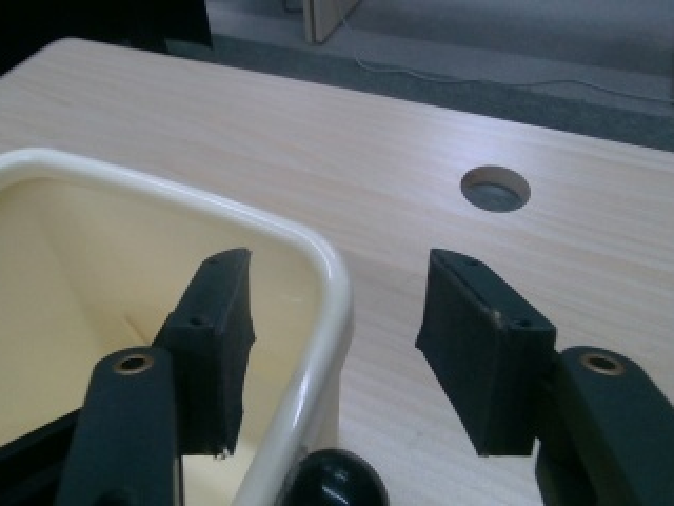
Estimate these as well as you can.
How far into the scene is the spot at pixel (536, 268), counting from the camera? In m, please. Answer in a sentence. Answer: From the lens, the spot at pixel (536, 268) is about 0.309 m away.
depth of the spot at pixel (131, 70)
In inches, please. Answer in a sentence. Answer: In camera coordinates, the spot at pixel (131, 70) has a depth of 19.2 in.
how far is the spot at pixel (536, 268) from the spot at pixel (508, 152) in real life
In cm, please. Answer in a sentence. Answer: The straight-line distance between the spot at pixel (508, 152) and the spot at pixel (536, 268) is 11.4 cm.
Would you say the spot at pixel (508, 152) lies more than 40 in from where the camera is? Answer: no
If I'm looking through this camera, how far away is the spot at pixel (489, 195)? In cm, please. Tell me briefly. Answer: The depth of the spot at pixel (489, 195) is 36.7 cm.
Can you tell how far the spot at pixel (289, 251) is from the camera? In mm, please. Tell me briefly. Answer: The depth of the spot at pixel (289, 251) is 148 mm.
